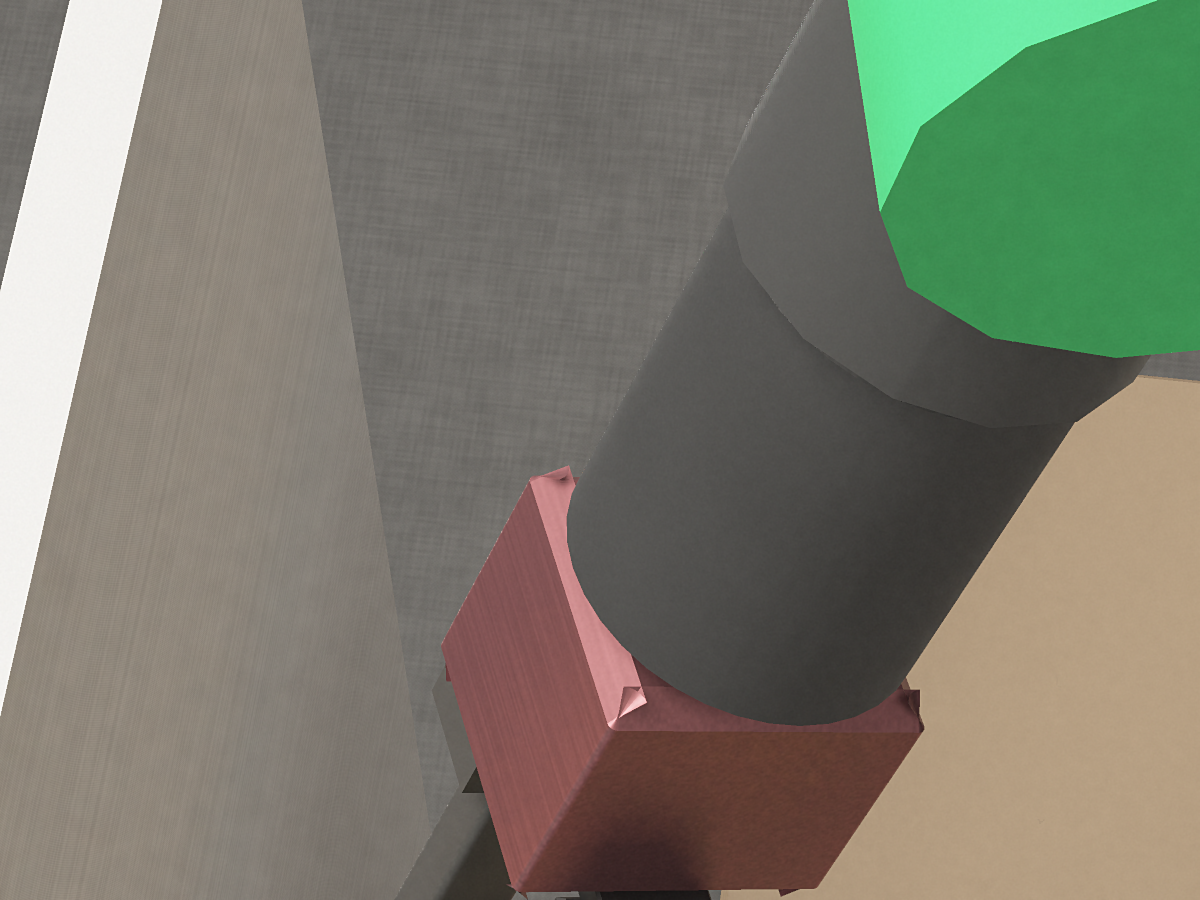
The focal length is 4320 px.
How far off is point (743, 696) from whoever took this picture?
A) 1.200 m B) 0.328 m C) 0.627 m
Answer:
C)
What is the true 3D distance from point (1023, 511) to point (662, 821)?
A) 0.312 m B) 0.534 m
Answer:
B)
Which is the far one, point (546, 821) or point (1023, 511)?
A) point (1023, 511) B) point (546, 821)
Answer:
A)
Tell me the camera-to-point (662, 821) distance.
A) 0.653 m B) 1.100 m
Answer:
A)
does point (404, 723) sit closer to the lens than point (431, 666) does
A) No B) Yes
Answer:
B)
